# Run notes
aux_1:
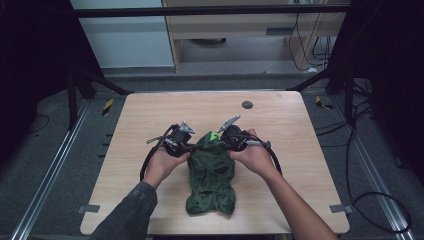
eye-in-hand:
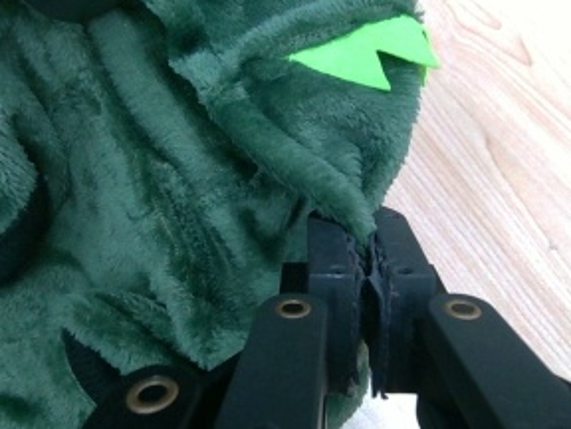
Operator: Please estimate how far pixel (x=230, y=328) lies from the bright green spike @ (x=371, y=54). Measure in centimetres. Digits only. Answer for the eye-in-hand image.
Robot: 7.1
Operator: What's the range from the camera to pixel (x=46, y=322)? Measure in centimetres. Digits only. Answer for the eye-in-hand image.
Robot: 12.8
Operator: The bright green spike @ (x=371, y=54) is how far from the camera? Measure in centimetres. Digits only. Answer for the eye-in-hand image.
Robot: 8.9
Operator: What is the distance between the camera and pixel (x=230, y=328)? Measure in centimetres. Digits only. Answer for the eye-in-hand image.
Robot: 10.6
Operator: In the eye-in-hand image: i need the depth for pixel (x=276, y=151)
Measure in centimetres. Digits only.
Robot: 8.7
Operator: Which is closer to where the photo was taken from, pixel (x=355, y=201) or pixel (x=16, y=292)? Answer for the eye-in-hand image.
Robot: pixel (x=355, y=201)
